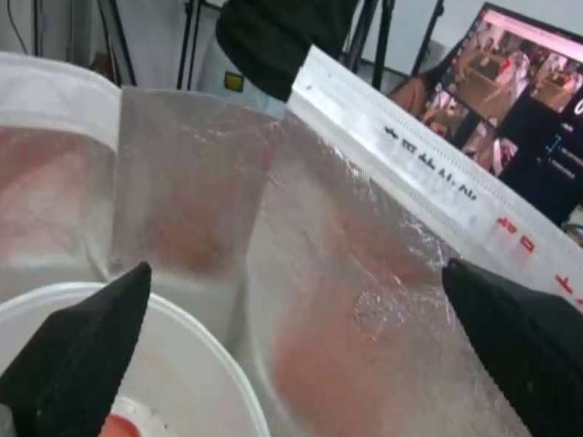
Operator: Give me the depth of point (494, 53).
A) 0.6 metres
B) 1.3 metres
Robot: B
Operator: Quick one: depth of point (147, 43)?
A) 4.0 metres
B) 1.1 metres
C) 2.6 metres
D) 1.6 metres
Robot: C
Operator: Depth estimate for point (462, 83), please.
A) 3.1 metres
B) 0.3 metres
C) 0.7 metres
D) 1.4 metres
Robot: D
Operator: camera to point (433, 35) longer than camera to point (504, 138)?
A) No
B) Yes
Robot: B
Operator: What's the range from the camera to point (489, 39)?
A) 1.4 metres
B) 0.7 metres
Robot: A
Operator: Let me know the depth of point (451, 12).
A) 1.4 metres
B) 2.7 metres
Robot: B
